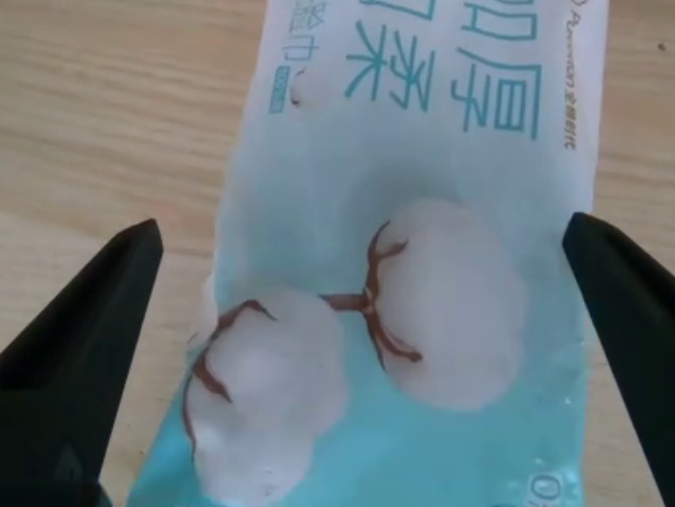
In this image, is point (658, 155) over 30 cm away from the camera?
No.
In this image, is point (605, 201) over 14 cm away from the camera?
Yes.
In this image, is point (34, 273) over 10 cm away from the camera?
Yes.
